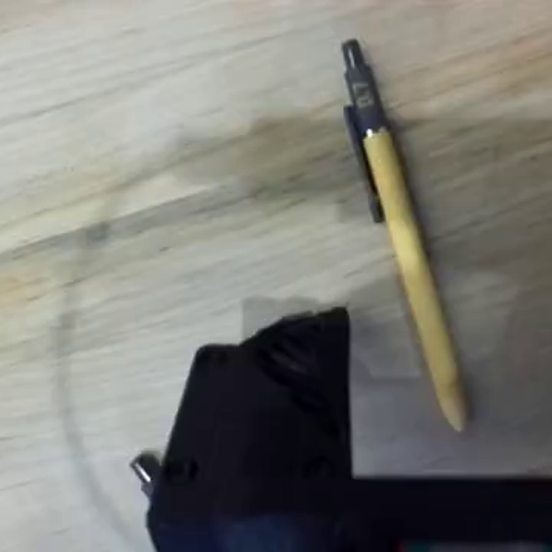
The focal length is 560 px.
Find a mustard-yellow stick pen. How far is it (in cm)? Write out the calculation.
Location: (405, 252)
Opposite edges: (345, 42), (458, 429)
Size in the image = √((458 − 345)² + (429 − 42)²) = 403 px
Physical size ≈ 14.8 cm
Distance = focal length × physical size ÷ size in the image = 560 × 14.8 ÷ 403 = 20.6 cm
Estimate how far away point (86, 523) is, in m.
0.228
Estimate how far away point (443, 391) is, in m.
0.207
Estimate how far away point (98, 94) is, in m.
0.211
